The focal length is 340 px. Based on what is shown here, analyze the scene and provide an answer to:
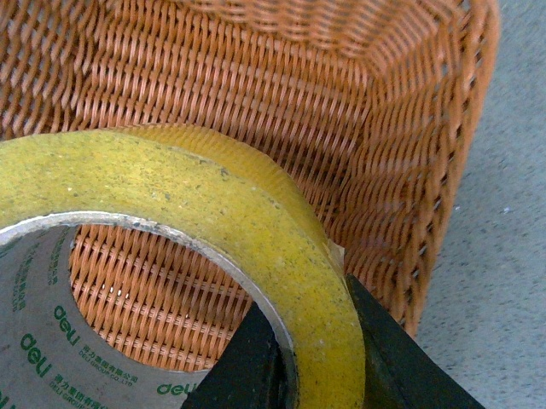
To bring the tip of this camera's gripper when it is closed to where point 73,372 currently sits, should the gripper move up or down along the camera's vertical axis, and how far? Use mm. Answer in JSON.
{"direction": "down", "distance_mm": 30}

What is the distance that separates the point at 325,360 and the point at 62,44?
0.213m

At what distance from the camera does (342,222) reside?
0.197m

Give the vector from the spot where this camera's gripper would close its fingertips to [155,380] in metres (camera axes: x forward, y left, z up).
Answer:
(0.025, 0.052, -0.041)

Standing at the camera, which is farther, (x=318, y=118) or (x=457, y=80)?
(x=318, y=118)

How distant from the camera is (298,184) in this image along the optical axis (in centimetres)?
20.3

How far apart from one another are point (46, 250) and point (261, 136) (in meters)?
0.133

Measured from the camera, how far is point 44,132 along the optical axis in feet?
0.621

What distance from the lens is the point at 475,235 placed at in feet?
0.728

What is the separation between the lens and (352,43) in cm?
20.5

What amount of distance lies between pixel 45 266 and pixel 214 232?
0.069 meters

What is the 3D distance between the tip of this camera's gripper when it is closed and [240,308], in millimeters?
105

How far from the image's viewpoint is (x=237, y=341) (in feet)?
0.223

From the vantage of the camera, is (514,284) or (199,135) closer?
(199,135)

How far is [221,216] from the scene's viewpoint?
0.206 ft

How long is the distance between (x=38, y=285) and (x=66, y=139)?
6.2 cm

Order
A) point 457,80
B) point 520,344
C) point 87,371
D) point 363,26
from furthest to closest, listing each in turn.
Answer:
point 520,344 → point 363,26 → point 457,80 → point 87,371

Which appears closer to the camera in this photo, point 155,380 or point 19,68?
point 155,380

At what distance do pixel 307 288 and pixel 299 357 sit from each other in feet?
0.051

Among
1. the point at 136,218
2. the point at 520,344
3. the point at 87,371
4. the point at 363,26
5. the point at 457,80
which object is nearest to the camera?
the point at 136,218

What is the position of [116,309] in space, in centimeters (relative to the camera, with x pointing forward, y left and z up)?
(19.1, 8.9, -5.7)

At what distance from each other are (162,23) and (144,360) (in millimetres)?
199

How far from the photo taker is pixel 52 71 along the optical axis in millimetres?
186

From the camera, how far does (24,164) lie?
0.062 metres

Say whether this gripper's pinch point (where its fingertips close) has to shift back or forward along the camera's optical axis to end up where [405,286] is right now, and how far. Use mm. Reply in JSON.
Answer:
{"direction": "forward", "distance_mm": 49}

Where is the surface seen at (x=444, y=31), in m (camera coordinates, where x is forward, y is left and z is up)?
(0.170, -0.086, 0.090)

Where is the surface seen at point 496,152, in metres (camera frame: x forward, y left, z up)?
(0.228, -0.151, 0.038)
